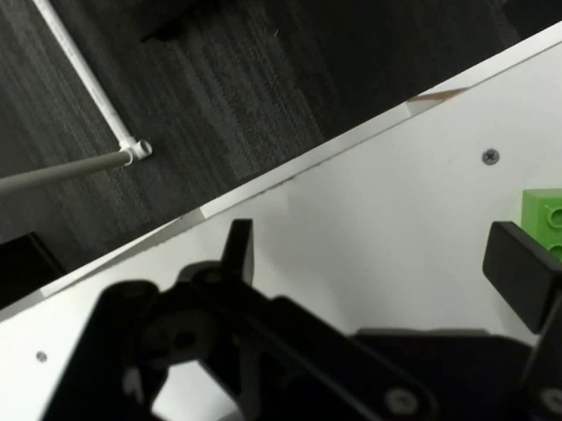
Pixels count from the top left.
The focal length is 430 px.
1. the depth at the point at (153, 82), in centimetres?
109.3 centimetres
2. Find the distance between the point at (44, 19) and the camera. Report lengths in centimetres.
108.0 centimetres
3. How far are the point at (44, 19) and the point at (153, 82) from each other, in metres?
0.303 metres
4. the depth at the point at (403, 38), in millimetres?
947 millimetres
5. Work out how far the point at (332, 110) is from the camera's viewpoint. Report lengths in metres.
1.010 metres
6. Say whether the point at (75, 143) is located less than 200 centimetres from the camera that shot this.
yes
